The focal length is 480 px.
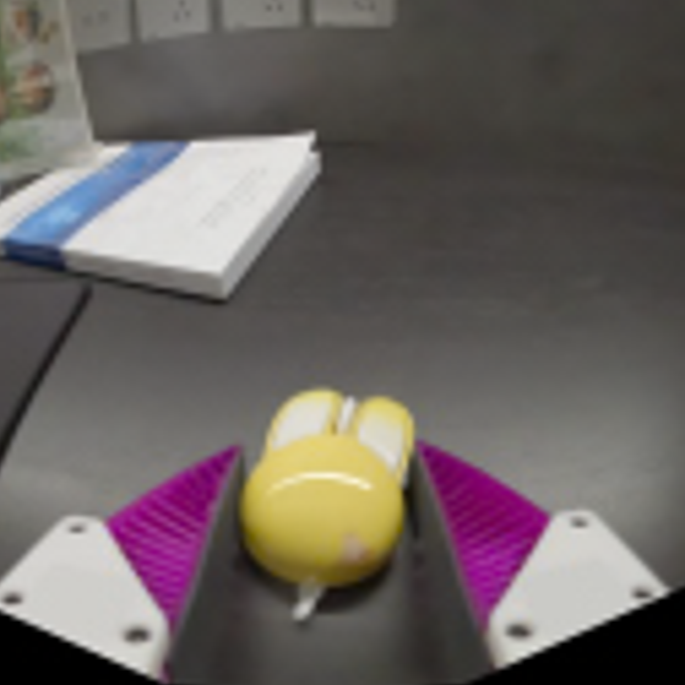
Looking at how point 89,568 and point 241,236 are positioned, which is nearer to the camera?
point 89,568

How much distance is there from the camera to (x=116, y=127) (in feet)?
1.661

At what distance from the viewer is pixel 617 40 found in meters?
0.417

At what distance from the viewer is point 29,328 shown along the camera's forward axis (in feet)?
0.883

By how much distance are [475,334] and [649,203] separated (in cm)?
33.4

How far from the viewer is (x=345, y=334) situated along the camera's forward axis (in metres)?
0.282

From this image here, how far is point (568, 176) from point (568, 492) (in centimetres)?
40.9

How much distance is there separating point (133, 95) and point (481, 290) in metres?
0.465

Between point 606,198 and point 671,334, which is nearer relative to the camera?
point 671,334

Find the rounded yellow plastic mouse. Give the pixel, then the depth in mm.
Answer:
[318,492], 138 mm

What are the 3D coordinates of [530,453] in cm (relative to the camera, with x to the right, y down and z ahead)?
(9.1, 5.6, 21.5)

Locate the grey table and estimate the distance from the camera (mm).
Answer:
(578,263), 341 mm

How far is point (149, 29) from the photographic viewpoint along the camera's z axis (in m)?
0.424

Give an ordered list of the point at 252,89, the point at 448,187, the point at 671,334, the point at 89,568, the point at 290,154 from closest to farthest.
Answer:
the point at 89,568 < the point at 671,334 < the point at 290,154 < the point at 448,187 < the point at 252,89

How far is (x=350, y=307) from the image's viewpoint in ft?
0.988

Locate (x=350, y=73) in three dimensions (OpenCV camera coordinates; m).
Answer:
(0.012, -0.297, 0.470)

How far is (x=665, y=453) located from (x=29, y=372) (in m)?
0.360

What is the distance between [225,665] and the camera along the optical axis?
0.140m

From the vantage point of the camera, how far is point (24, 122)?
422 millimetres
